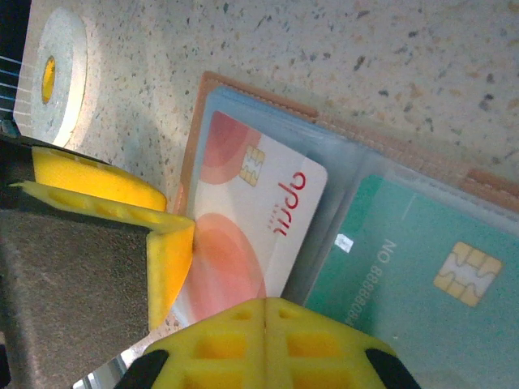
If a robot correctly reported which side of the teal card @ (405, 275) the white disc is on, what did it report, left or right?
left
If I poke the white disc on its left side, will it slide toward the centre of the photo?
yes
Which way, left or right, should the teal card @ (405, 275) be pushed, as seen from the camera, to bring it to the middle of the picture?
left
